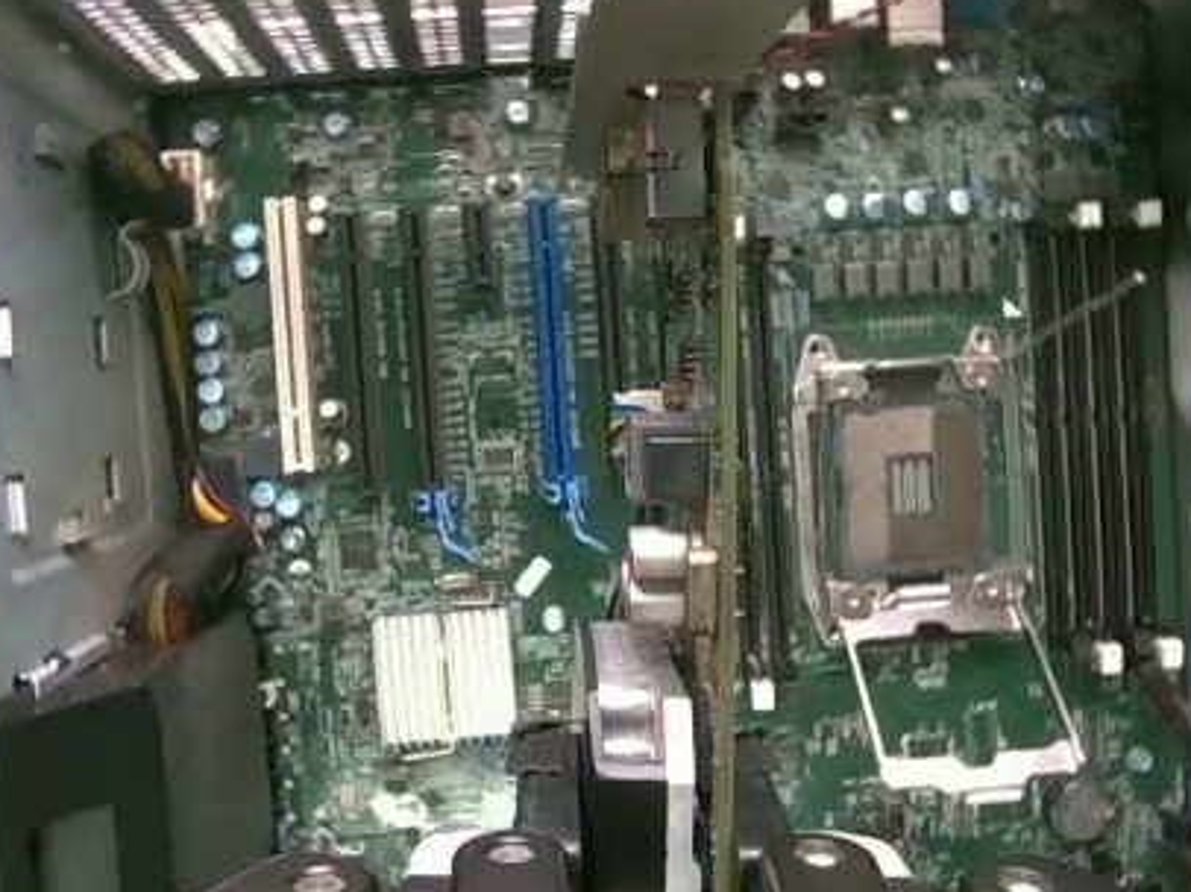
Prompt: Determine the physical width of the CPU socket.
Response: ~2.6 inches.

